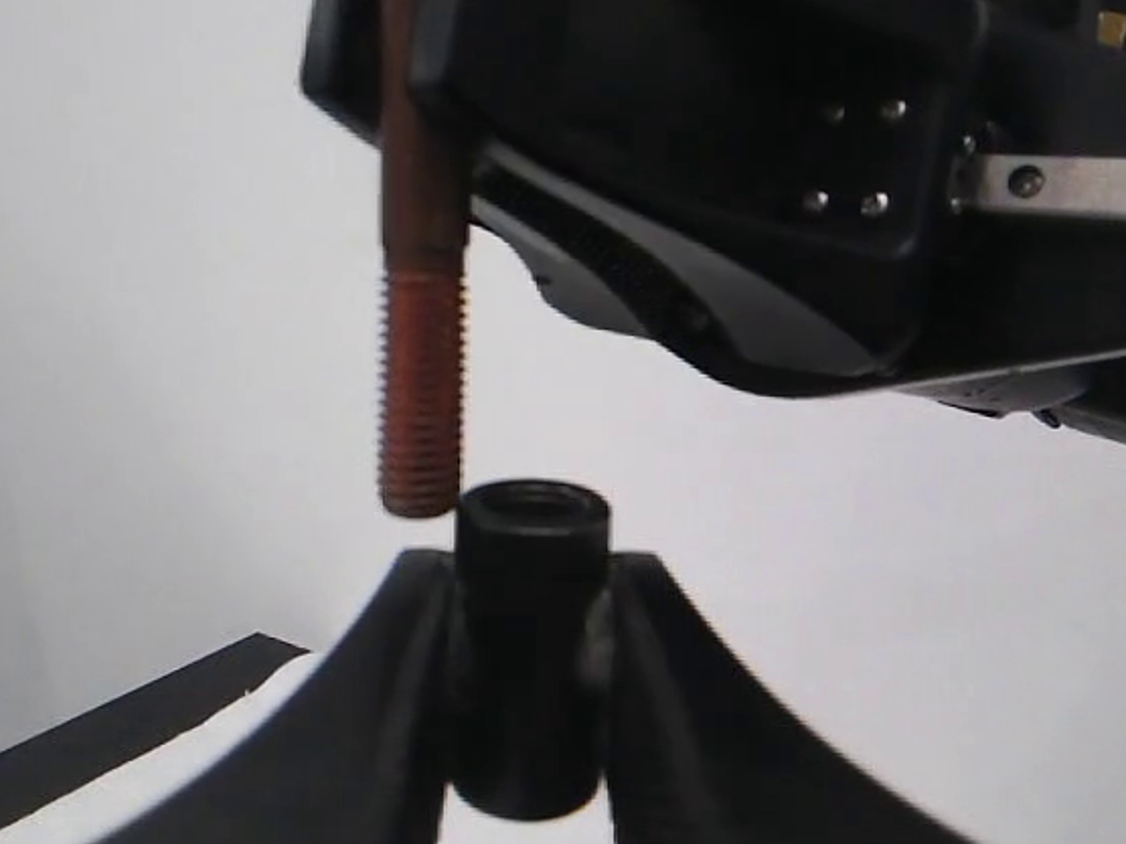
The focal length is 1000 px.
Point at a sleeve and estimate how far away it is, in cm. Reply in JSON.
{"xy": [533, 602], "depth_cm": 10.2}
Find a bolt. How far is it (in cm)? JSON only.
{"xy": [420, 367], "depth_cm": 8.9}
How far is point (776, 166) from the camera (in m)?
0.120
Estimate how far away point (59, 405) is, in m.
0.960
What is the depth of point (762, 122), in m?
0.118
